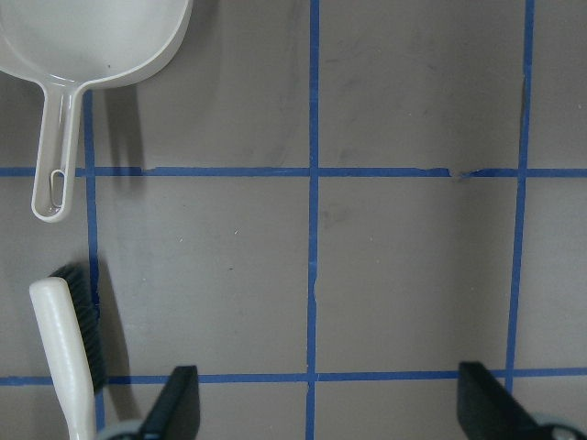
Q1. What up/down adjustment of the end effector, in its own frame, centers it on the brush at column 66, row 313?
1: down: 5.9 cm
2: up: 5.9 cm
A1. 1

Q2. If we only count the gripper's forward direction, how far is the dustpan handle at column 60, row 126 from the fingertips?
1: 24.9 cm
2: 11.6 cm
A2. 1

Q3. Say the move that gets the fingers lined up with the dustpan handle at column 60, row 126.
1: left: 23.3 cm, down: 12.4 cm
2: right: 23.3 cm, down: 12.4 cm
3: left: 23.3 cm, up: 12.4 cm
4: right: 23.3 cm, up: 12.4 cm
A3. 3

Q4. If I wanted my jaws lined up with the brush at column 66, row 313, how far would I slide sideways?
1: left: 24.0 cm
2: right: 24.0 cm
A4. 1

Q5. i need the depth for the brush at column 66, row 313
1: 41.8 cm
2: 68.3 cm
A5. 1

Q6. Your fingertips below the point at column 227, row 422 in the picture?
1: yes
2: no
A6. 2

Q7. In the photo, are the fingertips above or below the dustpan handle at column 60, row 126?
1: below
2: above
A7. 1

